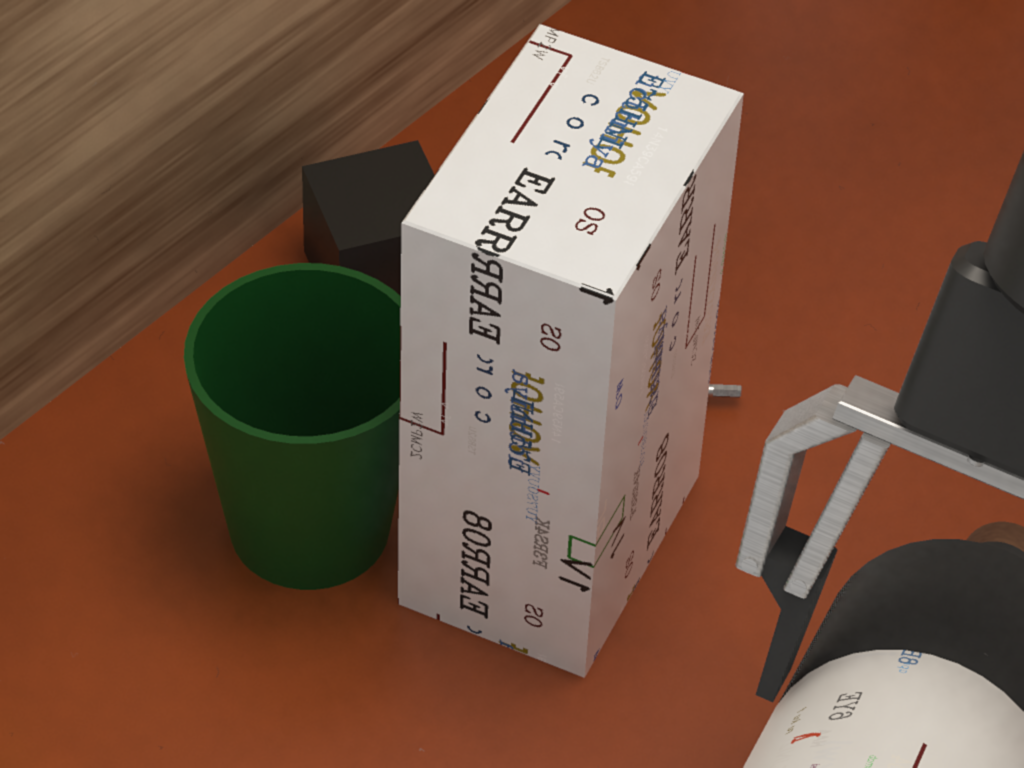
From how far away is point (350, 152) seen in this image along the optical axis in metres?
1.203

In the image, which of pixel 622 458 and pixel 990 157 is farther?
pixel 990 157

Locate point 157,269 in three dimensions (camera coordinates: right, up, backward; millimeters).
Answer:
(-125, 40, -1140)

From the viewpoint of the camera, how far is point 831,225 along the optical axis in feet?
3.934

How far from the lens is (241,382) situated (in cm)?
107.1

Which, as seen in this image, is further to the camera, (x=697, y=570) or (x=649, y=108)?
(x=697, y=570)

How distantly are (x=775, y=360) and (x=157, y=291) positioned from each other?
22.2 centimetres

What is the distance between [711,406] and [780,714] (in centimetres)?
24.0

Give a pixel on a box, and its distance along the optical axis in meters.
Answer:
[560,343], 0.945 meters

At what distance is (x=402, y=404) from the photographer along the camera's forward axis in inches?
39.31

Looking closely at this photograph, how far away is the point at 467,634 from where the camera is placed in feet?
3.506

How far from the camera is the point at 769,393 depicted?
3.751 ft

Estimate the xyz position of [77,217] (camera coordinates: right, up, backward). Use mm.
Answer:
(-146, 56, -1083)

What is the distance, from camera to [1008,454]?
872mm

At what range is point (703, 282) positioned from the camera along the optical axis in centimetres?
101.8

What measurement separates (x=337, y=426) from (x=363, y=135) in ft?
0.500

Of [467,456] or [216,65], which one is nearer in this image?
[467,456]

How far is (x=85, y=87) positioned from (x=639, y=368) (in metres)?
0.211
